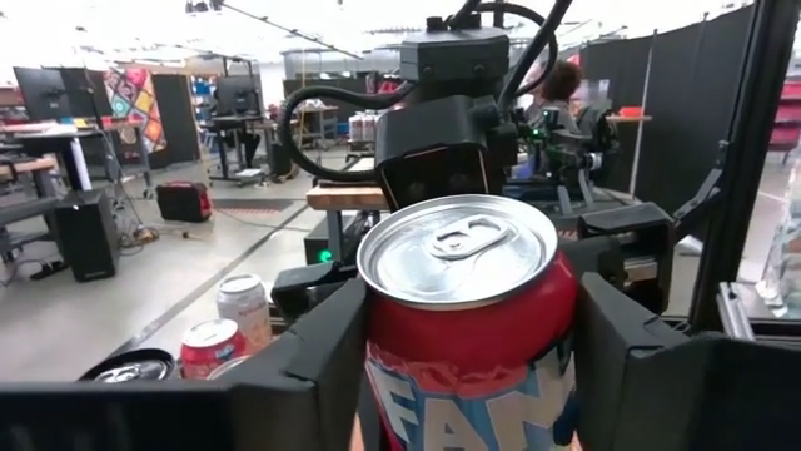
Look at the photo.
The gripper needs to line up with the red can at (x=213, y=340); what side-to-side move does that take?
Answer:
Estimate: 8.3 in left.
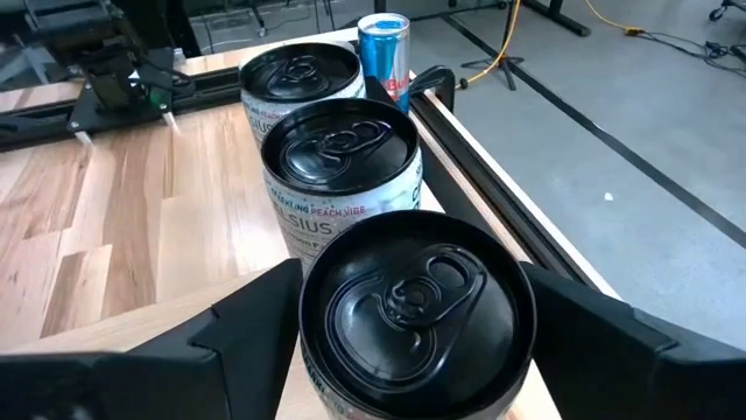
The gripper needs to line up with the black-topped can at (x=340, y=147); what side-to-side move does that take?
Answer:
Estimate: 1.0 in left.
